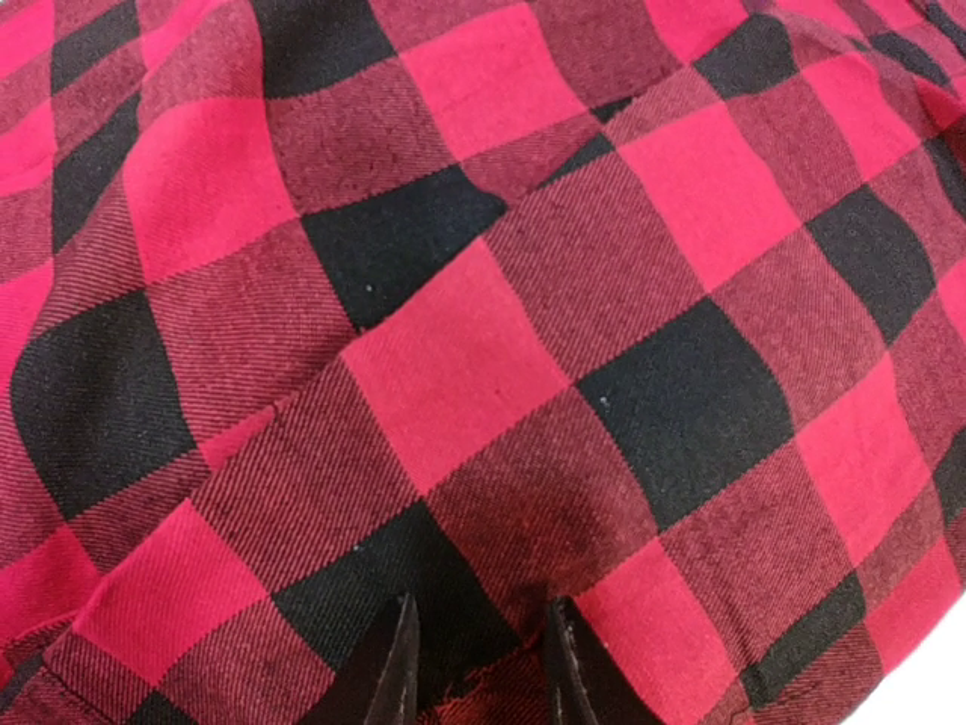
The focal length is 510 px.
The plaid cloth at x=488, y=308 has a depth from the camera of 10.2 cm.
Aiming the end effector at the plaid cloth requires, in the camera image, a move up.
